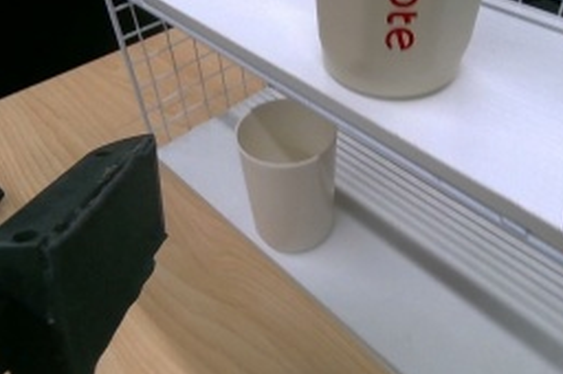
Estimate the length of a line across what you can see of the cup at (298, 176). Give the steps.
Physical size ≈ 6.0 cm
Opposite edges: (245, 176), (333, 176)
Apparent size = 333 − 245 = 88 px
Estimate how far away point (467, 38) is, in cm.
22.4
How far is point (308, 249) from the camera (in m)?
0.373
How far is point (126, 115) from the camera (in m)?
0.528
